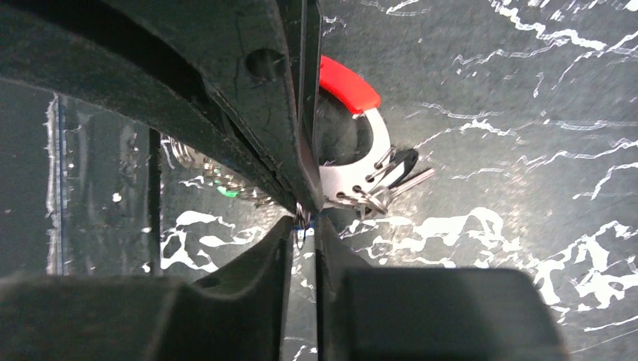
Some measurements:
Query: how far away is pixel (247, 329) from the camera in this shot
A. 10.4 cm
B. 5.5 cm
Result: B
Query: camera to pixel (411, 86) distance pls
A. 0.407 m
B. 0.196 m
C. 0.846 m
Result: B
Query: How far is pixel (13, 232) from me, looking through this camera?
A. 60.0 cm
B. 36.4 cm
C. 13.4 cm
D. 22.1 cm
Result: D
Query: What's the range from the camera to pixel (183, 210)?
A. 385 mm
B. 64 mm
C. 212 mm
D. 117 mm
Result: C
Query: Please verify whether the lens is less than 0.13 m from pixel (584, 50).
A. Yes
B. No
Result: B
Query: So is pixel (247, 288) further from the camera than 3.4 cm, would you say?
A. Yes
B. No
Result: A
